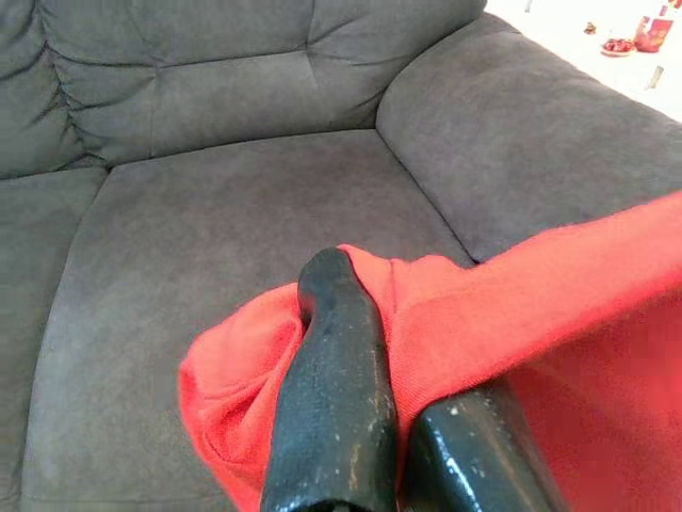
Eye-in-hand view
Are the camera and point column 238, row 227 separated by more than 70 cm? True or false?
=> false
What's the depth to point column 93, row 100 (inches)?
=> 26.1 in
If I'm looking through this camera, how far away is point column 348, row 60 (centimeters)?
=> 68.6 cm
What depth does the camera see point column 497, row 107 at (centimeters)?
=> 54.7 cm
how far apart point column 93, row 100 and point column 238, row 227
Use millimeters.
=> 353 mm
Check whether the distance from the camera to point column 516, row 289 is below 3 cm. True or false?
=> false
